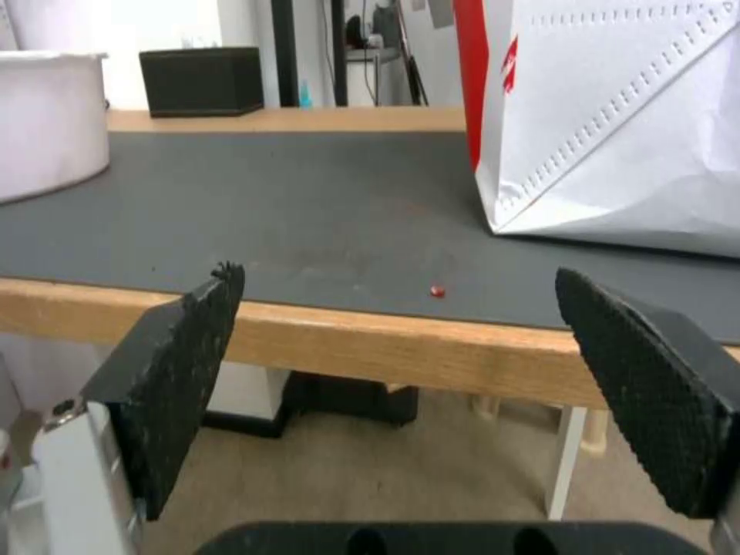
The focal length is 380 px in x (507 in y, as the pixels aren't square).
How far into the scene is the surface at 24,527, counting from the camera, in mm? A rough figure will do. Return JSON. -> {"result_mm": 66}
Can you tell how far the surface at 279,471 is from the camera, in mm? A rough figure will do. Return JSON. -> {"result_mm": 1088}
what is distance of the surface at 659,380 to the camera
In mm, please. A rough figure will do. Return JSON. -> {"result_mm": 81}
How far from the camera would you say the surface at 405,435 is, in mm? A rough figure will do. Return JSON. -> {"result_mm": 1167}
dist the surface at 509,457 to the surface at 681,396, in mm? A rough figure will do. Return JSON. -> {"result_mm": 1135}
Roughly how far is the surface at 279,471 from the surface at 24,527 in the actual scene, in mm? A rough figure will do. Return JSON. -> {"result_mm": 1115}
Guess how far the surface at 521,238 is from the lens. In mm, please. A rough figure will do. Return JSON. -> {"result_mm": 272}
